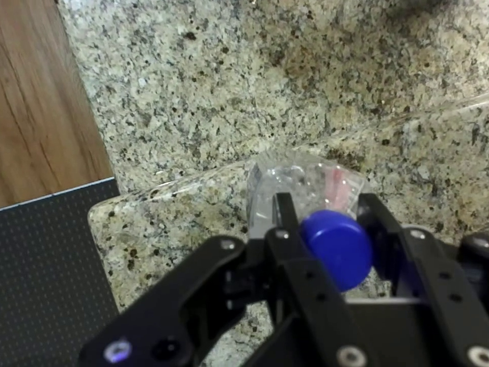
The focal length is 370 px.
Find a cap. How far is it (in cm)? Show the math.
Position in the image: (338, 250)
Edge pixels: (315, 211), (365, 277)
Apparent size = sqrt((365 - 315)^2 + (277 - 211)^2) = 83 px
Real size ≈ 3.2 cm
Distance from the camera = focal length * real size / apparent size = 370 * 3.2 / 83 = 14.3 cm
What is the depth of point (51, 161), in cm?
124.3
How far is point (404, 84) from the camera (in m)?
0.460
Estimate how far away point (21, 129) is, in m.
1.220
